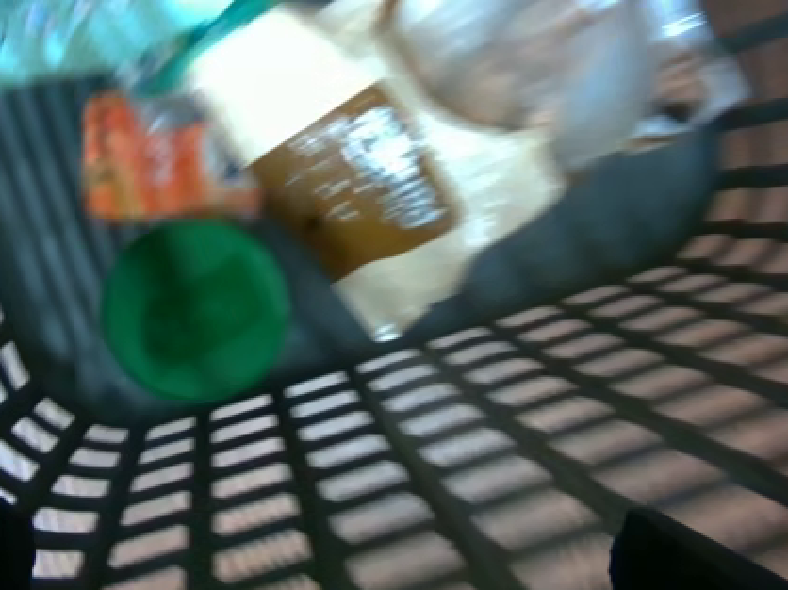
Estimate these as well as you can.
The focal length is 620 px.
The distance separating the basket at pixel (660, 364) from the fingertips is eighteen centimetres.
